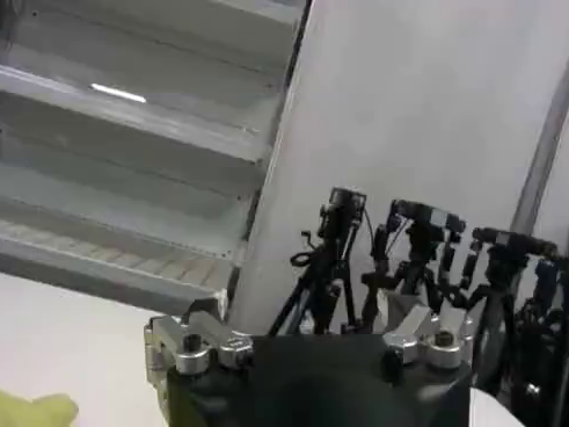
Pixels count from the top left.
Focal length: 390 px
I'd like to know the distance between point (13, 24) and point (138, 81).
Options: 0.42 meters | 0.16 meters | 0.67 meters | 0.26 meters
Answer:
0.42 meters
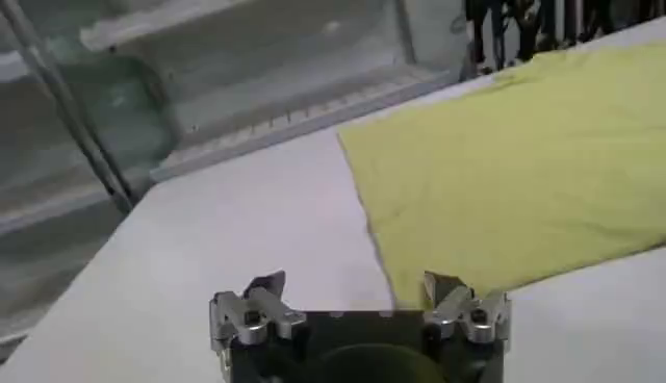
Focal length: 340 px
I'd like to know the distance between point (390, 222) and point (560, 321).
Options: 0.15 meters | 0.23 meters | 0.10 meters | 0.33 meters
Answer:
0.15 meters
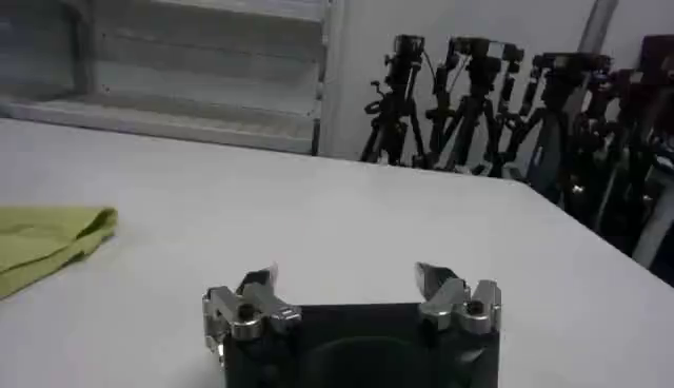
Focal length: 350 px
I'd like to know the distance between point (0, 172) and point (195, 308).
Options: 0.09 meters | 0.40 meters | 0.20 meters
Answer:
0.40 meters
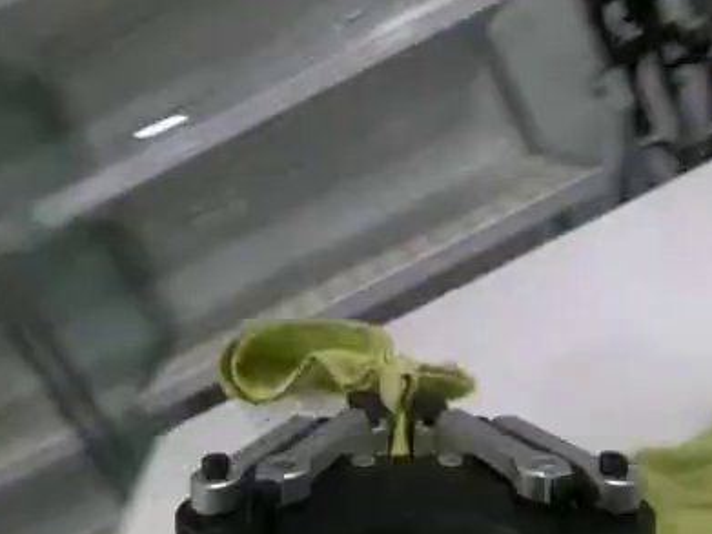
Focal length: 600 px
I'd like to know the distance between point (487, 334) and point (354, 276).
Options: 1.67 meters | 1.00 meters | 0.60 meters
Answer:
0.60 meters
